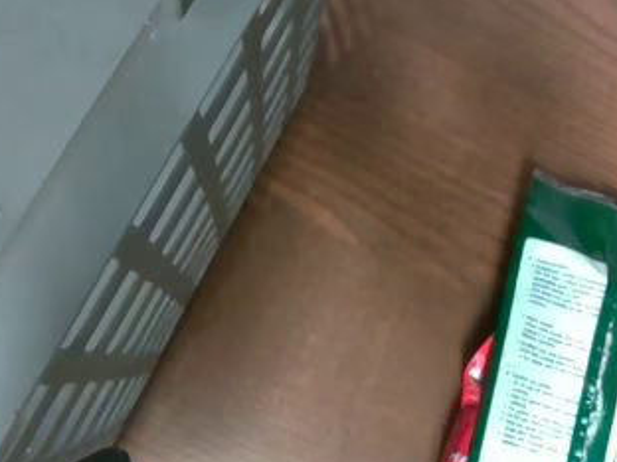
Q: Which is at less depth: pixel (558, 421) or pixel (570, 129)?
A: pixel (558, 421)
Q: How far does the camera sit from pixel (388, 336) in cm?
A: 38.1 centimetres
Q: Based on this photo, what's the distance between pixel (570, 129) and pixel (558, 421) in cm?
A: 19.8 centimetres
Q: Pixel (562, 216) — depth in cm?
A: 36.4 centimetres
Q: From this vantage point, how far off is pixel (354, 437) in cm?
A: 36.8 centimetres
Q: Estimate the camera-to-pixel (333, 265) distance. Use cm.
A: 39.2 centimetres
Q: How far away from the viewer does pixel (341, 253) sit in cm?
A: 39.3 centimetres
